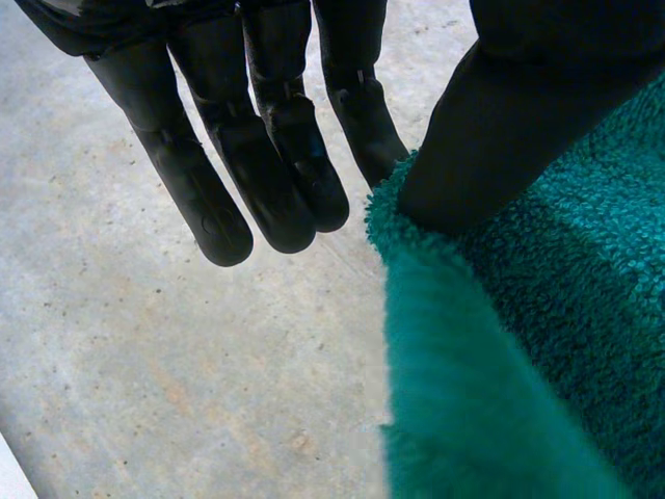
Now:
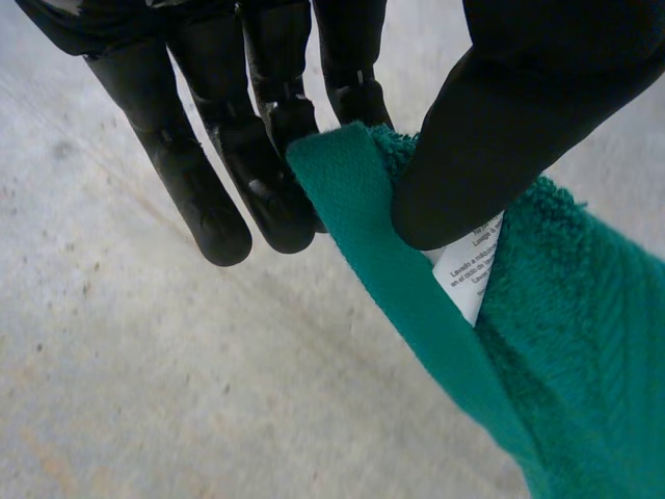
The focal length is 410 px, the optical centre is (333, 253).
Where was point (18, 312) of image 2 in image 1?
[139, 257]
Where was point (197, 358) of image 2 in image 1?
[295, 315]
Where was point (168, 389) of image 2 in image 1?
[269, 340]
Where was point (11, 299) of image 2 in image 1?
[133, 245]
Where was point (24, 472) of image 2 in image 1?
[151, 395]
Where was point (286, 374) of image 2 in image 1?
[376, 339]
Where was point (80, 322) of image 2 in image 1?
[192, 272]
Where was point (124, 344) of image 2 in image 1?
[230, 295]
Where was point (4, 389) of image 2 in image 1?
[132, 323]
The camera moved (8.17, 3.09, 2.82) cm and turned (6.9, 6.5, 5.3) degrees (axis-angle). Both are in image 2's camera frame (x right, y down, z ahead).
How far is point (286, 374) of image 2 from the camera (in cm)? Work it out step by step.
In image 1: (376, 339)
Lens distortion: small
Without the rotation = (376, 339) rotated by (-6.9, -6.5, -5.3) degrees = (340, 389)
Disparity in x = 340 − 286 = 54 px
Pixels from centre = 340 − 333 = 7 px
Depth = (focal length × move right − pixels from centre × move ahead) ÷ disparity = (410 × 8.17 − 7 × 2.82) ÷ 54 = (3349.7 − 19.74) ÷ 54 = 3329.96 ÷ 54 = 61.7 cm
